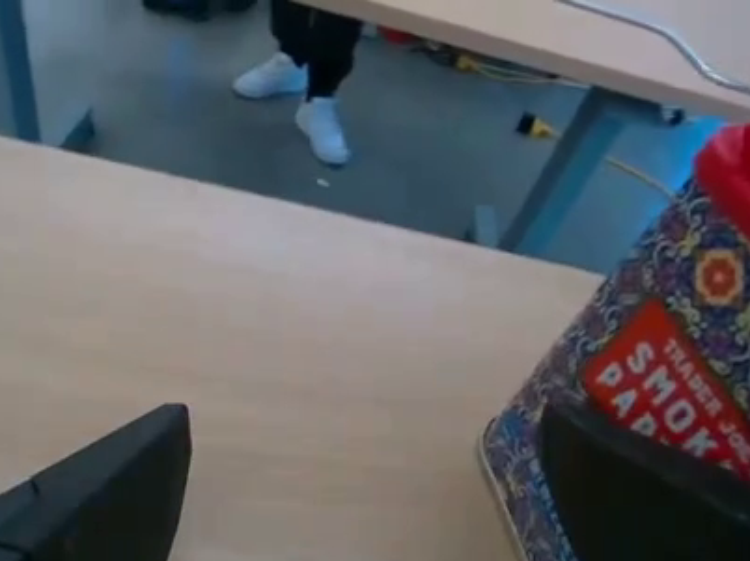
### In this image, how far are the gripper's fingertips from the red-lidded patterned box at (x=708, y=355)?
2.1 in

